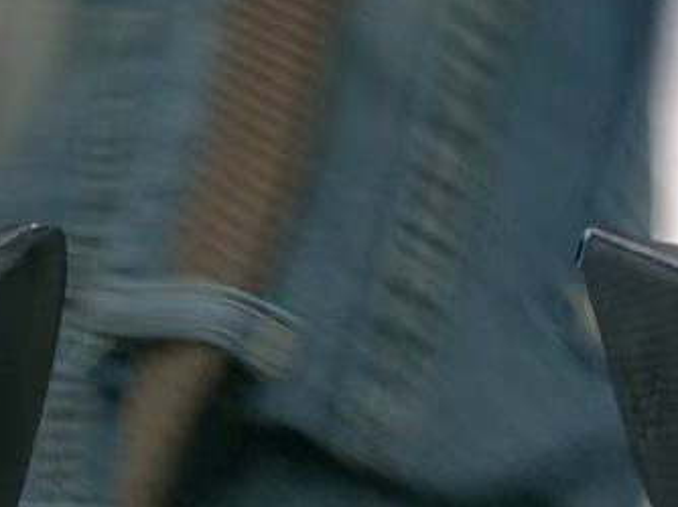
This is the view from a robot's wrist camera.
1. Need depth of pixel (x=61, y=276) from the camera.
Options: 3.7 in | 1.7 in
3.7 in
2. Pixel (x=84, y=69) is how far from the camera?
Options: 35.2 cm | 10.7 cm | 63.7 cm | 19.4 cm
19.4 cm
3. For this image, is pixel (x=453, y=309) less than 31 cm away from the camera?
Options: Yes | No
Yes
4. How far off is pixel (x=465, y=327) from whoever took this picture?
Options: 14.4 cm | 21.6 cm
14.4 cm
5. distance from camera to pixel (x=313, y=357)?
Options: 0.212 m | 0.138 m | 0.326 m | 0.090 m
0.138 m
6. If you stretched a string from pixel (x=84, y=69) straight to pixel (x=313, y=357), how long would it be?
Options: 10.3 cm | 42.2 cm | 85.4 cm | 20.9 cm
10.3 cm
